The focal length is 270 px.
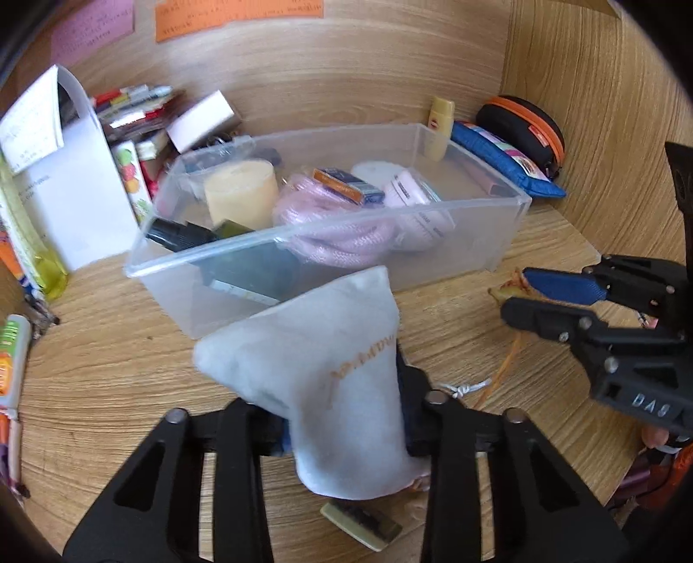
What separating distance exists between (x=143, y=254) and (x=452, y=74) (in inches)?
17.86

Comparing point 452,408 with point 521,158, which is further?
point 521,158

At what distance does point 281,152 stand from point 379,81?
0.197 metres

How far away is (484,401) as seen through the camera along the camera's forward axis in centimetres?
13.5

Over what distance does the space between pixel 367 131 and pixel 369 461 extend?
0.270 m

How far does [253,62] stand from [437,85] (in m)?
0.268

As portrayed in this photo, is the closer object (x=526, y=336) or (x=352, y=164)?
(x=526, y=336)

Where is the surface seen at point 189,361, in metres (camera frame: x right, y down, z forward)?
(-0.102, 0.052, 0.146)

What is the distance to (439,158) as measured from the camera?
237 mm

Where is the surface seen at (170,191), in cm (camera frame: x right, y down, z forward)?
(-13.6, -6.9, 16.5)

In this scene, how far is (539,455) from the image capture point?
48 mm

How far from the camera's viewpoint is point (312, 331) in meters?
0.094

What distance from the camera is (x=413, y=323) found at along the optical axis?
0.174 metres

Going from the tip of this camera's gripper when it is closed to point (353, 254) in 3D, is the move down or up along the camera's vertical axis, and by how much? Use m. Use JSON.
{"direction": "up", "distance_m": 0.049}

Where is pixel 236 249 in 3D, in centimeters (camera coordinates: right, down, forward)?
(-5.0, -1.4, 11.3)

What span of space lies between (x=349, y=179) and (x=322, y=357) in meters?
0.140

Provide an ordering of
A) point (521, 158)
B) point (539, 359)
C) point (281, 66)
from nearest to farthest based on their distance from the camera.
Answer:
1. point (539, 359)
2. point (281, 66)
3. point (521, 158)

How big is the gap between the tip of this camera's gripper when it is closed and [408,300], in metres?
0.075

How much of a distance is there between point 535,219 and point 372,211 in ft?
0.933

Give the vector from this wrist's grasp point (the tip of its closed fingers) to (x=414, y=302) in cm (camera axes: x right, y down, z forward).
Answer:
(4.8, -1.9, 5.6)

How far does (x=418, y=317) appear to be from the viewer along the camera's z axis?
0.178 m

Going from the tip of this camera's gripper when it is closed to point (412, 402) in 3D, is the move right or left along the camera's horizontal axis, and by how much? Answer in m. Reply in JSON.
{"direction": "right", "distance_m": 0.022}

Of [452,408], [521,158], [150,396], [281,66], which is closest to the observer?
[452,408]

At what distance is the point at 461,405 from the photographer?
0.074m

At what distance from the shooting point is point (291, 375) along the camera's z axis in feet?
0.256

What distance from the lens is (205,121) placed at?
208 millimetres
